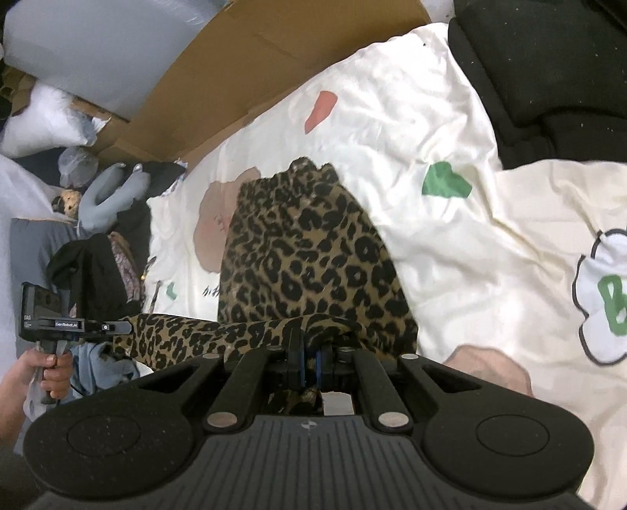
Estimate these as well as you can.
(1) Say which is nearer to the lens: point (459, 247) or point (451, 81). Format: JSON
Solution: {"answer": "point (459, 247)"}
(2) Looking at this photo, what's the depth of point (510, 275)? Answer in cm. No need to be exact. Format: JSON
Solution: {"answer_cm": 18}
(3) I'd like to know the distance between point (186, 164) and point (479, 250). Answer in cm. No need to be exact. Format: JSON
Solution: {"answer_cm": 80}
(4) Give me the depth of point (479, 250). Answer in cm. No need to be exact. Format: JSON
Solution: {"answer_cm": 20}
